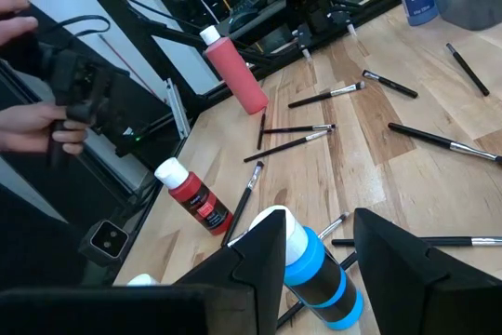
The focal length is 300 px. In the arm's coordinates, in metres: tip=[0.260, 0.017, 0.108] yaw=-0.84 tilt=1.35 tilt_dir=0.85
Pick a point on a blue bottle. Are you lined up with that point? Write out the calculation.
Blue bottle: at (313, 265)
Spot straight below the gripper: below the image
Offset right in the image ≈ -0.033 m
Offset up in the image ≈ 0.028 m
Image right, in the arm's axes = (cos(yaw), sin(yaw)) = (cos(-0.84), sin(-0.84)) = (0.667, -0.745)
Image up, in the arm's axes = (-sin(yaw), cos(yaw)) = (0.745, 0.667)
Move = offset right × image right + offset up × image up = -0.033 × (0.667, -0.745) + 0.028 × (0.745, 0.667) = (-0.001, 0.043) m
New position = tip + move = (0.260, 0.017) + (-0.001, 0.043) = (0.259, 0.060) m
Length of the move = √((-0.001)² + 0.043²) = 0.043 m
Lined up (within 0.02 m)? 0.043 ≥ 0.02, so no
